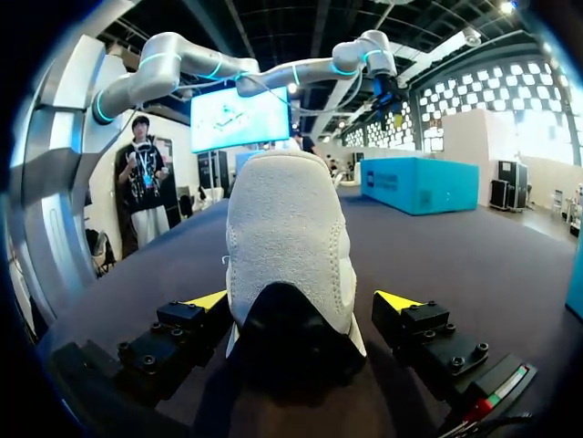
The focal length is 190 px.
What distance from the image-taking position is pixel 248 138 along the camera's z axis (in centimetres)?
164.6

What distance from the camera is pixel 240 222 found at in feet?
0.227

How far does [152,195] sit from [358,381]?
2.299m

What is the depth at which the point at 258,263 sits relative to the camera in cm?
6.5

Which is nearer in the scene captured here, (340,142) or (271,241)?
(271,241)

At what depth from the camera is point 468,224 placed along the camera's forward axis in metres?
0.317

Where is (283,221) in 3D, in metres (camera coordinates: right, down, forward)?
(-0.007, -0.001, 0.063)

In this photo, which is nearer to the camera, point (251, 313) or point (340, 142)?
point (251, 313)

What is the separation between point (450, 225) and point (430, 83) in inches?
239.81

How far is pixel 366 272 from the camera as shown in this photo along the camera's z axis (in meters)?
0.208

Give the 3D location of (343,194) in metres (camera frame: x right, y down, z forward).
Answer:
(0.162, -0.119, 0.761)

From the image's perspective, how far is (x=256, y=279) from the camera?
6.4cm

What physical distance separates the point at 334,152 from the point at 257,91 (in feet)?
21.913

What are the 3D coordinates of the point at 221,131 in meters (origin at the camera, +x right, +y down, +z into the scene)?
(-0.807, -0.907, 1.606)

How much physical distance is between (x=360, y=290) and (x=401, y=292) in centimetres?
4.2

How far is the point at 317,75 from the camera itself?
54.6 centimetres

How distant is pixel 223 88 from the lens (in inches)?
57.72

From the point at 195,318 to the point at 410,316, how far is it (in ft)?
0.294

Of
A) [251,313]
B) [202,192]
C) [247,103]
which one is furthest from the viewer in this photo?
[202,192]

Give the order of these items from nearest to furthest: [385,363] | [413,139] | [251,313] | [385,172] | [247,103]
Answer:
[251,313] < [385,363] < [385,172] < [247,103] < [413,139]

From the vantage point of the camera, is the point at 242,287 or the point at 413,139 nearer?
the point at 242,287

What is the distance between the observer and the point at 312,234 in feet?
0.208

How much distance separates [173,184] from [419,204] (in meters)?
3.387
